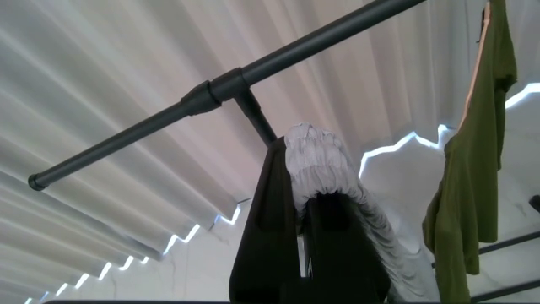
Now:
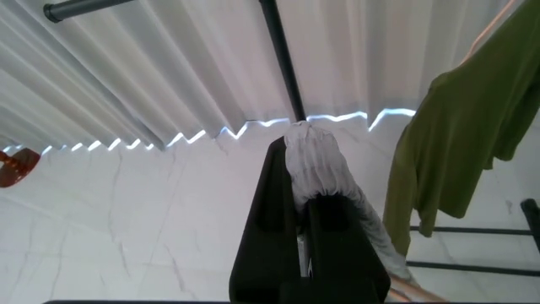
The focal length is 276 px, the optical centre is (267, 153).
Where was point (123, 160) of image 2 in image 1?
[118, 284]
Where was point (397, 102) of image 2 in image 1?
[375, 143]
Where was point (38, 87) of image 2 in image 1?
[12, 236]
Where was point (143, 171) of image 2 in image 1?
[143, 291]
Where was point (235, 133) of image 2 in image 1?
[230, 218]
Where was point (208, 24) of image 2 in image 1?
[179, 127]
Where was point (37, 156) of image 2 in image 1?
out of view
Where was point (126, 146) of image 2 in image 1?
[119, 268]
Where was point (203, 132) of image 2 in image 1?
[197, 226]
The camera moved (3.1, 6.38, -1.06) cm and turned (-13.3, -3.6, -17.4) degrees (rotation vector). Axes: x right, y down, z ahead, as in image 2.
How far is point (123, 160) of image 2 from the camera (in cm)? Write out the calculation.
Same point in image 1: (118, 284)
Lens distortion: small
Corrected for the turn = (118, 284) rotated by (13.3, 3.6, 17.4) degrees = (127, 168)
Shift in y = 168 - 160 = 8 px, too small to triangulate
Depth by eye ~ 193.0 cm
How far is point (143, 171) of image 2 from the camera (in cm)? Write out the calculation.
Same point in image 1: (143, 291)
Lens distortion: small
Corrected for the turn = (143, 291) rotated by (13.3, 3.6, 17.4) degrees = (148, 181)
Shift in y = 181 - 171 = 10 px
Pixels from centre = 181 - 153 = 28 px
Depth = (focal length * move down - pixels from centre * move ahead) / shift = (276 * 6.38 - 28 * (-1.06)) / 10 = (1760.88 - (-29.68)) / 10 = 1790.56 / 10 = 179.1 cm
